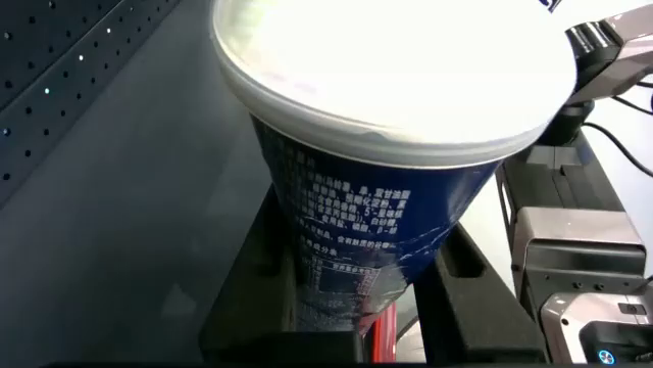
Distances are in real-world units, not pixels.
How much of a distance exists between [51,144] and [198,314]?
0.214 meters

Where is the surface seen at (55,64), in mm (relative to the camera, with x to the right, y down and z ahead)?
(-238, -111, 295)

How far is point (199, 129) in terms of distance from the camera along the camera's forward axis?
1.047 ft

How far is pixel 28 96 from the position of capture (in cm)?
27.3

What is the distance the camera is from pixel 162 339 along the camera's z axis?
0.211 m

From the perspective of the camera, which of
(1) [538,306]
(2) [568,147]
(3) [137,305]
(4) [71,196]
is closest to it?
(3) [137,305]

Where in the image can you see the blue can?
[358, 225]

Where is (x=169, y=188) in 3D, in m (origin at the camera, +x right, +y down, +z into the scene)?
(-0.128, -0.001, 0.277)

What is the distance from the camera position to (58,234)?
246mm

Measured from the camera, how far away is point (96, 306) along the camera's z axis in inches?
8.63

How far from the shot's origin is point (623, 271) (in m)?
0.419

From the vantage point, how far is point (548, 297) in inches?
15.88

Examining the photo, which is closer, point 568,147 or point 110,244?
point 110,244

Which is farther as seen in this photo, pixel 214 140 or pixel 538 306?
pixel 538 306

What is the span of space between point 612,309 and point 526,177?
0.192m

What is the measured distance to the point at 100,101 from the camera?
13.37 inches

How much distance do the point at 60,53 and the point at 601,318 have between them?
24.00 inches

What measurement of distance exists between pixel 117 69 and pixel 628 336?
623 mm
